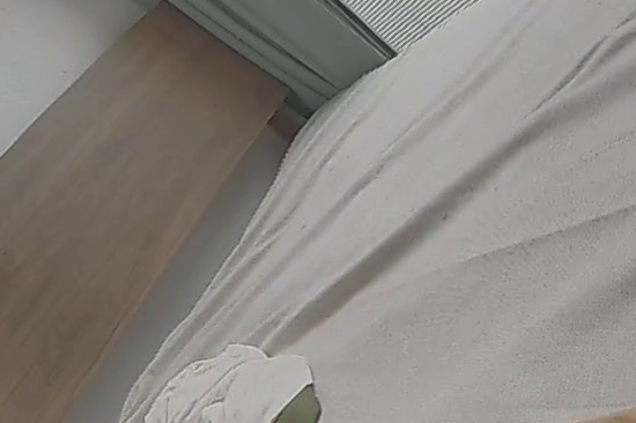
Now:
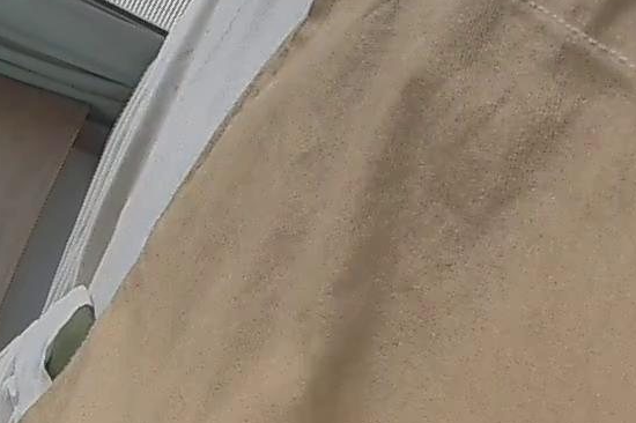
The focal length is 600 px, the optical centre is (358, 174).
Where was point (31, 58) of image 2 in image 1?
[250, 33]
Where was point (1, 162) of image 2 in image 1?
[197, 124]
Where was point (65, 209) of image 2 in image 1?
[242, 182]
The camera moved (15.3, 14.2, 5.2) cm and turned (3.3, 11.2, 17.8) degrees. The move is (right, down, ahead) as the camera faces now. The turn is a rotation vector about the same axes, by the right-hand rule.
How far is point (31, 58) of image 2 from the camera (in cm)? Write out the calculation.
Match in image 1: (250, 33)
Lens distortion: too large to triangulate
Estimated depth ≈ 123.4 cm
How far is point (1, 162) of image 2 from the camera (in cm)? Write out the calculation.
Match in image 1: (197, 124)
Lens distortion: too large to triangulate
Estimated depth ≈ 117.2 cm
